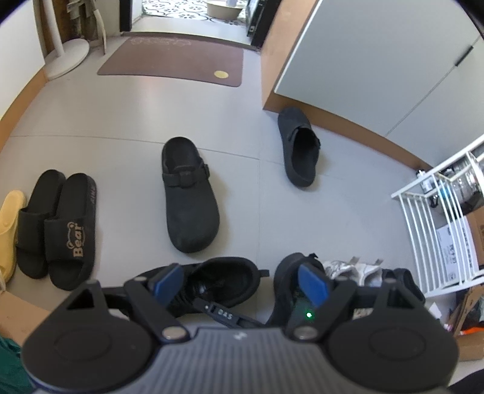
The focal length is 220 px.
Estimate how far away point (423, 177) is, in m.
0.58
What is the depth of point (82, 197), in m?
0.41
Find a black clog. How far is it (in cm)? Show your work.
Pixel: (189, 194)
Edge pixels: (165, 197), (213, 192)
Span in pixels = √((213 − 165)² + (197 − 192)²) = 48 px
Physical span ≈ 10.4 cm
Distance from the camera = focal length × physical span ÷ span in pixels = 220 × 10.4 ÷ 48 = 47.7 cm
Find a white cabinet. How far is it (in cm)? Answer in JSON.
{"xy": [377, 61], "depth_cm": 42.8}
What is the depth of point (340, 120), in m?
0.69
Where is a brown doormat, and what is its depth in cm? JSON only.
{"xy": [172, 61], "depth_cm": 70.0}
